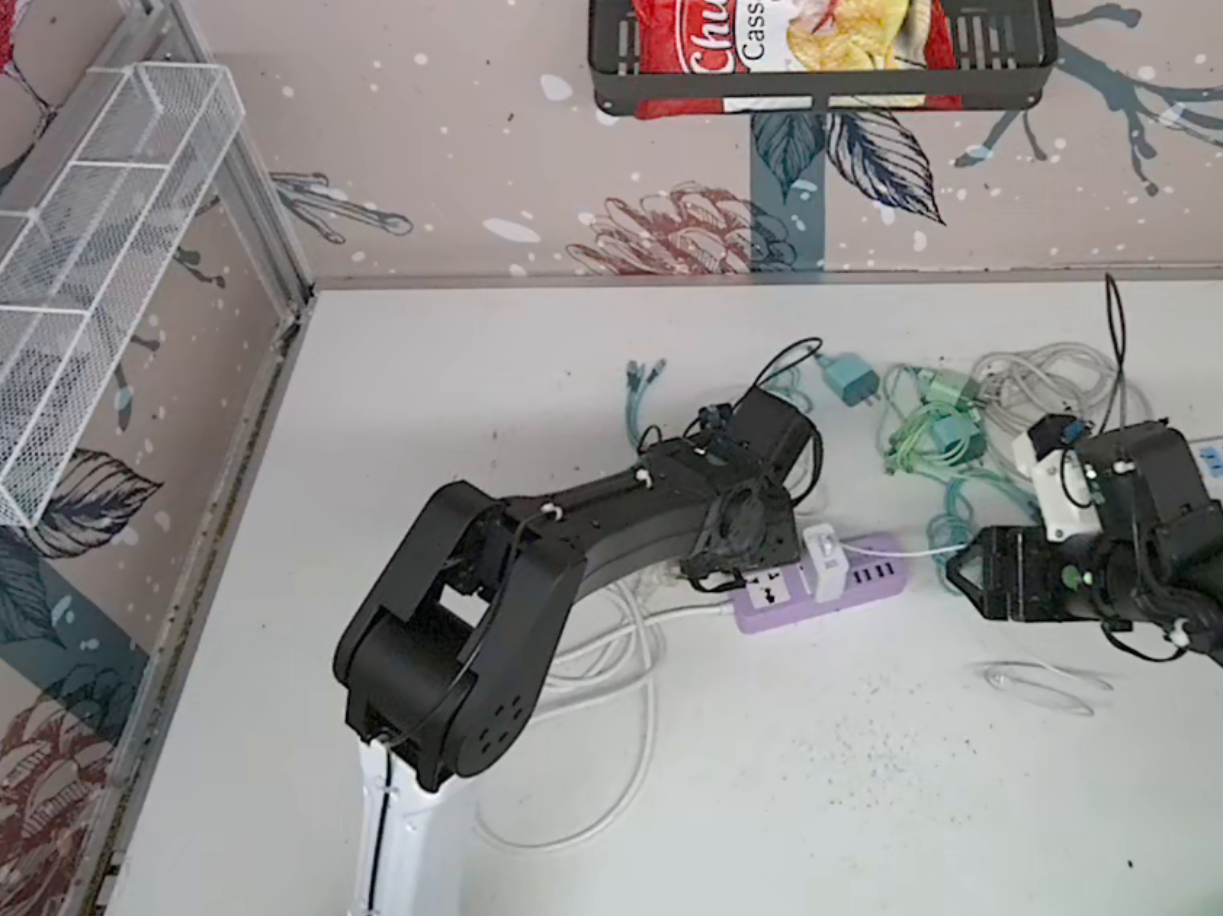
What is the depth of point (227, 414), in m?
1.185
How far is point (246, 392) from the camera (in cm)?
120.2
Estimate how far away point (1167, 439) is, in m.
0.642
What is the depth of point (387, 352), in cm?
120.5
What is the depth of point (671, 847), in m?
0.837
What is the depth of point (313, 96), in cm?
111.2
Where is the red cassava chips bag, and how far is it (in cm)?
(741, 6), 90.8 cm
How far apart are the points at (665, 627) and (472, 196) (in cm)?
56.4
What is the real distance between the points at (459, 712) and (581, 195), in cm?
78.6
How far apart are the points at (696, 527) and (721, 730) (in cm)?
27.3
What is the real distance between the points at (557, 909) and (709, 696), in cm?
20.4
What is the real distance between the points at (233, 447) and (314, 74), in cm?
41.5
